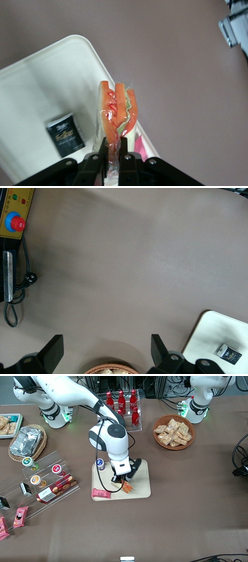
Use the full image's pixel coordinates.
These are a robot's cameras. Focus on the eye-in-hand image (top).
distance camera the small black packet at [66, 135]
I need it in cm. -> 29.2 cm from the camera.
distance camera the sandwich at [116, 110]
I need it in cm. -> 16.1 cm from the camera.
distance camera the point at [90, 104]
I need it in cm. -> 33.0 cm from the camera.
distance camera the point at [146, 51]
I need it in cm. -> 36.1 cm from the camera.
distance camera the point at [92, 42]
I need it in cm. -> 33.1 cm from the camera.
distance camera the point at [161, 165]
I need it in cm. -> 9.7 cm from the camera.
